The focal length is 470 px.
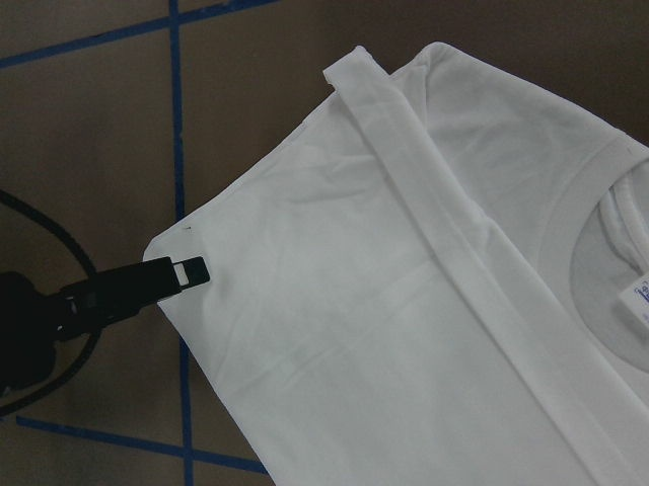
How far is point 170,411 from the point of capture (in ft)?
1.413

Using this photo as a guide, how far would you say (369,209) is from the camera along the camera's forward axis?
0.354 meters

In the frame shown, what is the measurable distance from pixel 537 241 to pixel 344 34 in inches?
8.17

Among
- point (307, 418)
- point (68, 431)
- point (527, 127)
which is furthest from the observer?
point (68, 431)

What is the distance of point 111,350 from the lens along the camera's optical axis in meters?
0.455

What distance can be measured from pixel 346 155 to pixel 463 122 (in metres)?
0.088

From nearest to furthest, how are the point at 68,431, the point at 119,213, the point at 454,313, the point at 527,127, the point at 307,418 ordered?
the point at 527,127 < the point at 454,313 < the point at 307,418 < the point at 119,213 < the point at 68,431

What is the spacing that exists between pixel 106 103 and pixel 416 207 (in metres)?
0.311

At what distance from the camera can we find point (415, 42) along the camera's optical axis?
33.8cm

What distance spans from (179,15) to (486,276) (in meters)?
0.338

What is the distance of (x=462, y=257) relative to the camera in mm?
332

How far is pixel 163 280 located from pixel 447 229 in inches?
7.91

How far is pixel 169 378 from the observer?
43.0 cm

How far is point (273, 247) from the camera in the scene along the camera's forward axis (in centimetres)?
38.5

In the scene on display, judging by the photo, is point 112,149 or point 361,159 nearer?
point 361,159

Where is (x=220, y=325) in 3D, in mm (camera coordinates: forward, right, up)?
(405, -91, -73)

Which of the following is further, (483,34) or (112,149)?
(112,149)

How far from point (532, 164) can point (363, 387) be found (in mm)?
203

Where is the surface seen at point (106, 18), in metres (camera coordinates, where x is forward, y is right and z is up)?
(0.442, -0.207, 0.211)

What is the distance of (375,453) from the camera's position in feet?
1.179

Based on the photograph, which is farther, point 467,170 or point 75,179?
point 75,179

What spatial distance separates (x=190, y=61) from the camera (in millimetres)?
409

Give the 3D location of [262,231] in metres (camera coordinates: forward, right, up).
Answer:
(0.388, -0.053, 0.008)
